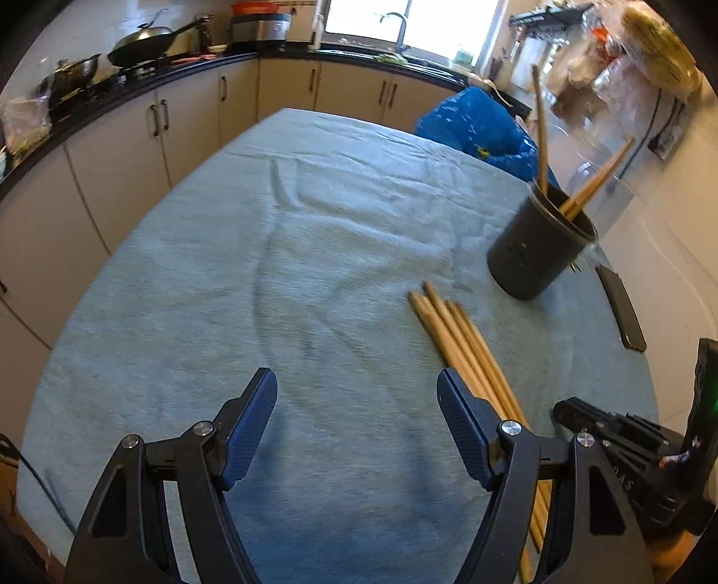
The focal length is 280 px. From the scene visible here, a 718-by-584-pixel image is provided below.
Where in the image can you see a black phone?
[622, 310]

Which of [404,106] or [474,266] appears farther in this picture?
[404,106]

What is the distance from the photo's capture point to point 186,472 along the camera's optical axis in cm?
5.3

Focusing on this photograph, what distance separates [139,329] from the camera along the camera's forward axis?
148 millimetres

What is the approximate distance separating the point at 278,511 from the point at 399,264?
8.01 inches

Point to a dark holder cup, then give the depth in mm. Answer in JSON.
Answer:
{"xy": [539, 252], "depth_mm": 201}

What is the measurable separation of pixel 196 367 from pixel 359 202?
0.712 feet

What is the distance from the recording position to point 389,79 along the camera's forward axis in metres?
1.019

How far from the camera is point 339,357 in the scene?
173 millimetres

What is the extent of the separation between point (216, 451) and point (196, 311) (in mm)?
130

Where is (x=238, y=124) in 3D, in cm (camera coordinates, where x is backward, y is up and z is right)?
(-114.3, 92.3, -63.1)

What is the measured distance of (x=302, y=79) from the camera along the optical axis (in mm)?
1075

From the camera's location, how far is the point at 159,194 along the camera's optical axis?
0.816 meters

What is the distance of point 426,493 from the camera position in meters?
0.131

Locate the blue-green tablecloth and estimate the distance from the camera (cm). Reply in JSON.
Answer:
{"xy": [269, 279], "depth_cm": 19.8}

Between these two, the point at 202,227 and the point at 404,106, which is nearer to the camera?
the point at 202,227

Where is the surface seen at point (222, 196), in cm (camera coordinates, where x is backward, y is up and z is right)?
(-24.3, 10.5, -13.7)

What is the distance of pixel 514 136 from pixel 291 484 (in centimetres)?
89.0

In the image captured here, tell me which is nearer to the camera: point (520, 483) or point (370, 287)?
point (520, 483)

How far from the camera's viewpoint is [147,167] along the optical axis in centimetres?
68.9
